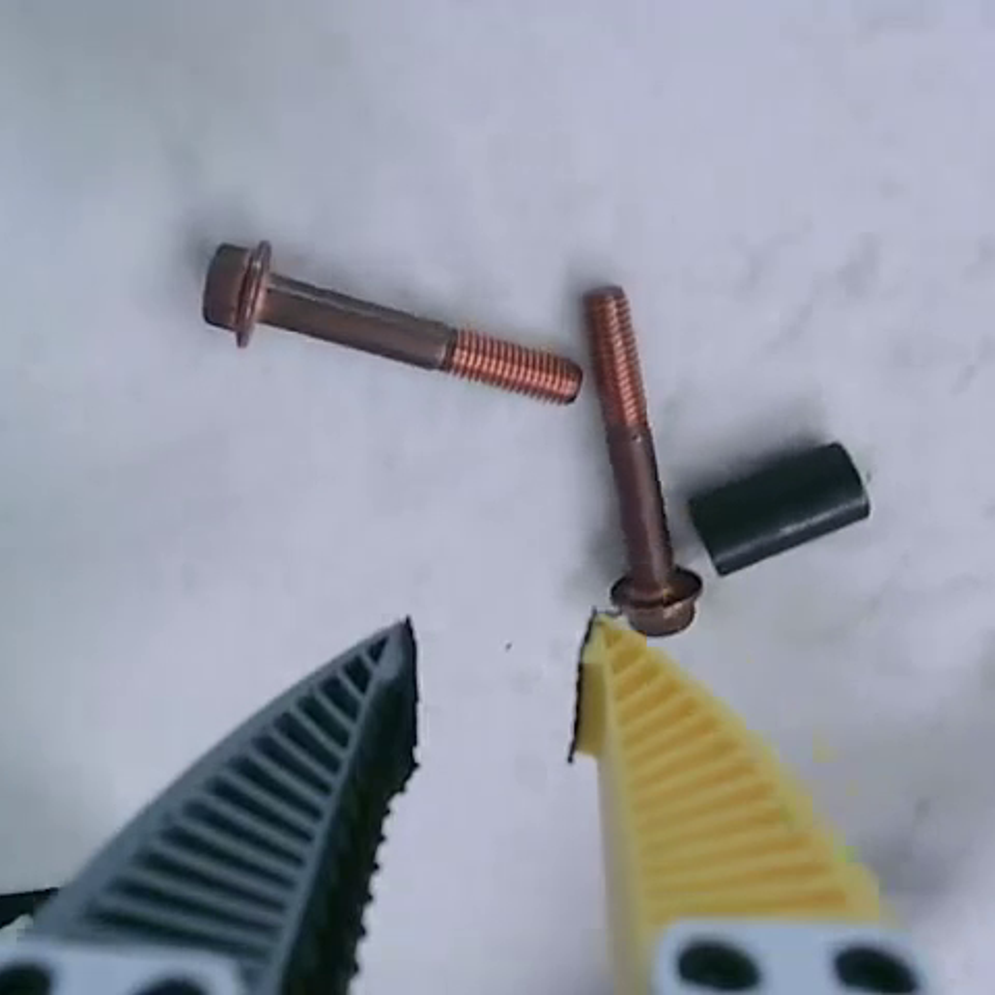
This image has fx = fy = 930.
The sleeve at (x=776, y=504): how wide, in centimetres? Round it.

2

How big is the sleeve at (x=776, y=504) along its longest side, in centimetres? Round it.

3

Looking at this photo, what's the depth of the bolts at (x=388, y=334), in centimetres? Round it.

19

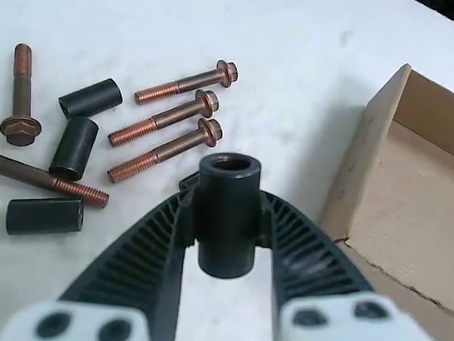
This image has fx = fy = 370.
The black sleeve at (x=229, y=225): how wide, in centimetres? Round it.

2

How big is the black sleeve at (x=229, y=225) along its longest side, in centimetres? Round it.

4

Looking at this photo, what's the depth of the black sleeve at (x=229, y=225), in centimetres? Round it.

12

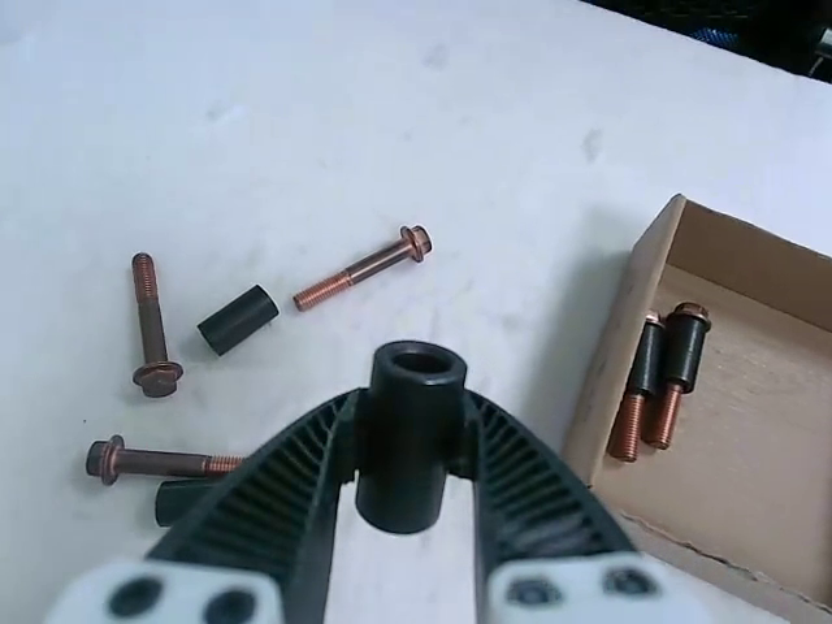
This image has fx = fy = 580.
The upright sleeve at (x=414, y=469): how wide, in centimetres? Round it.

2

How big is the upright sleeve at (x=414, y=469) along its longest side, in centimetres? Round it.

4

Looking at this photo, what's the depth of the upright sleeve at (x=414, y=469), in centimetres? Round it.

13

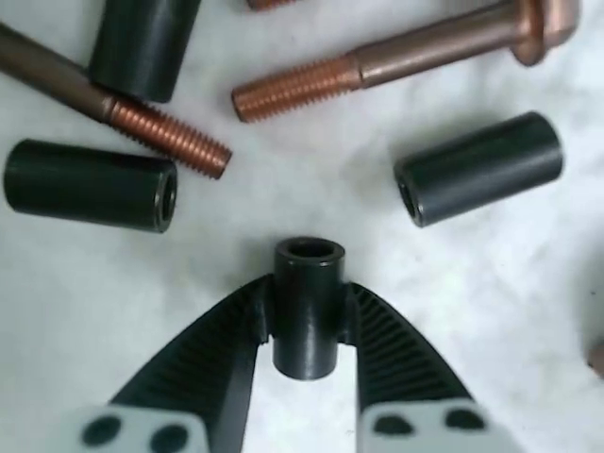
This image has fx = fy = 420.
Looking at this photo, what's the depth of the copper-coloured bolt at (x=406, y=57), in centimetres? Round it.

11

